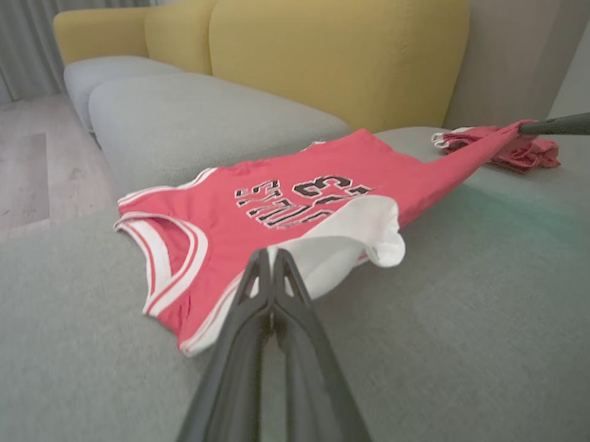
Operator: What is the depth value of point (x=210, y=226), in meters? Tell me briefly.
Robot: Point (x=210, y=226) sits 0.316 meters from the camera.
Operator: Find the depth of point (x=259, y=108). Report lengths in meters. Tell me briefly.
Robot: Point (x=259, y=108) is at a depth of 0.820 meters.
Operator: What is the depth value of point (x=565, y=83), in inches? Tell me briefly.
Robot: The distance between the lens and point (x=565, y=83) is 36.5 inches.
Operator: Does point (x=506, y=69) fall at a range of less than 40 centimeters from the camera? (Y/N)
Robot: N
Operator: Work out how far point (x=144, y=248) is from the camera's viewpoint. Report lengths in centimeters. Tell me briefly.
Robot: From where the picture was taken, point (x=144, y=248) is about 28.4 centimeters away.
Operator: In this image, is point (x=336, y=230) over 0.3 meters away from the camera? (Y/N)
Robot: N
